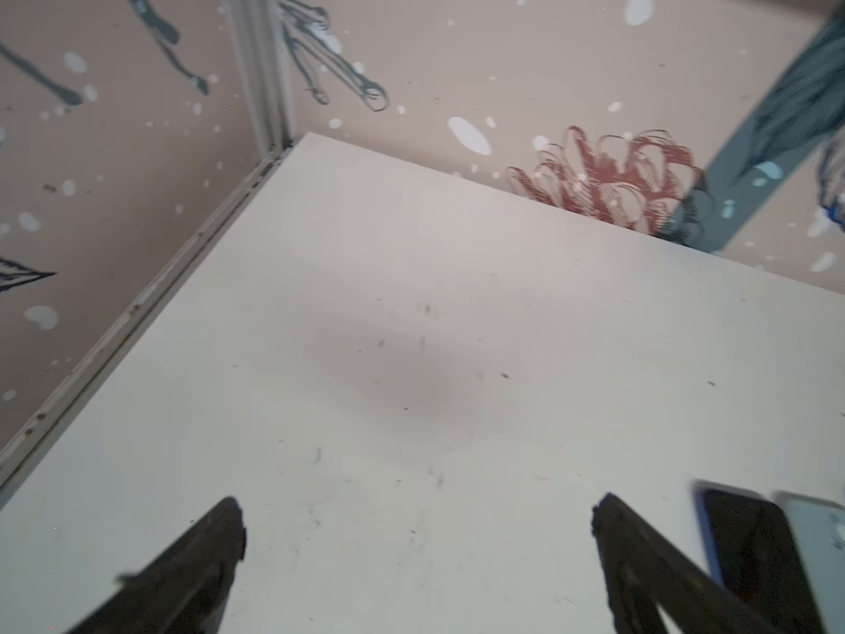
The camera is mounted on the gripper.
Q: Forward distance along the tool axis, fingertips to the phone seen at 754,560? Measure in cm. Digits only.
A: 9.9
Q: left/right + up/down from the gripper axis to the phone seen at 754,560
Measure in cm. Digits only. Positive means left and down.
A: (-26.1, 19.5)
